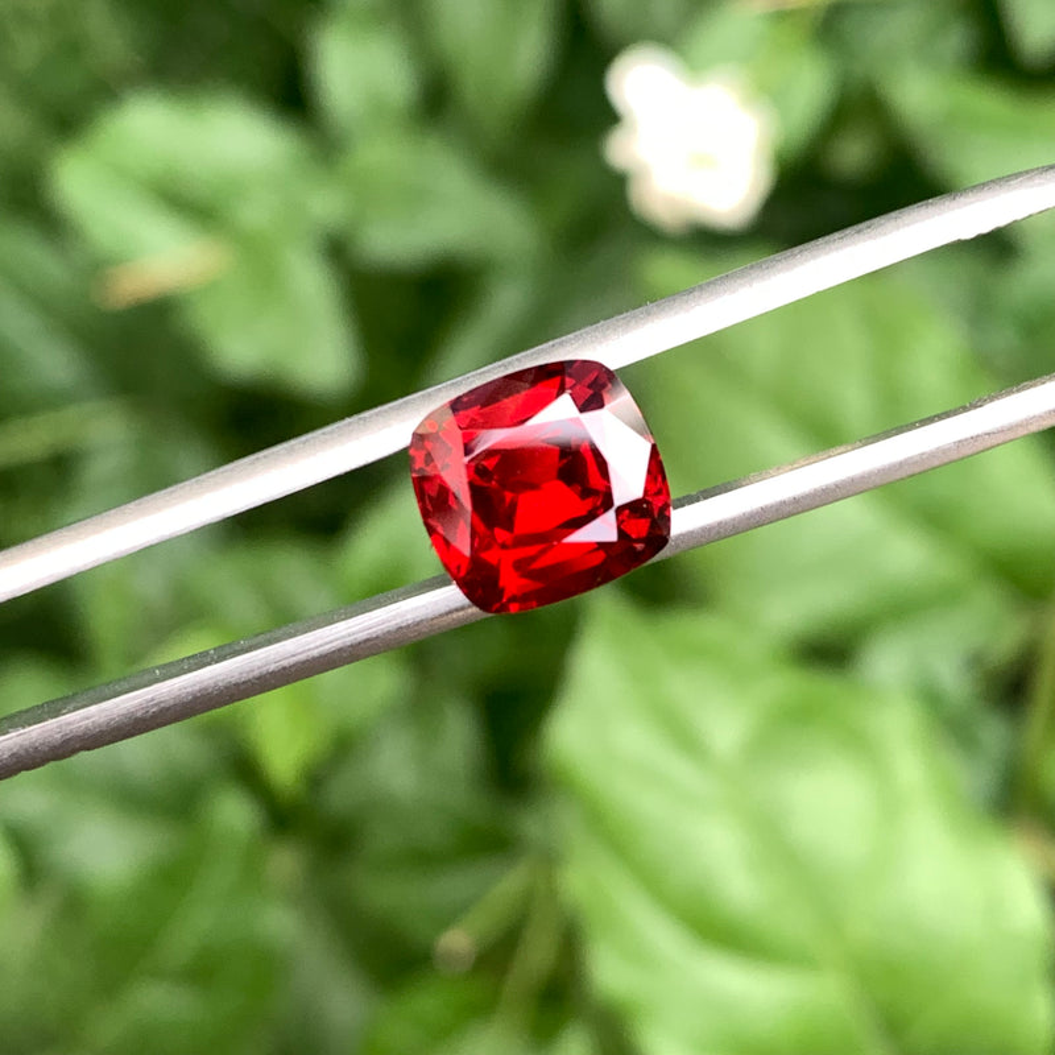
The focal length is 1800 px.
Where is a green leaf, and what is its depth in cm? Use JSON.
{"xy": [215, 234], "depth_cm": 12.4}
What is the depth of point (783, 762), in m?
0.099
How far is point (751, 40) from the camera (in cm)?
11.5
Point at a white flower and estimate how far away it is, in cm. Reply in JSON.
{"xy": [687, 143], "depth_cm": 11.7}
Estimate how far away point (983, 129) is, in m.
0.111
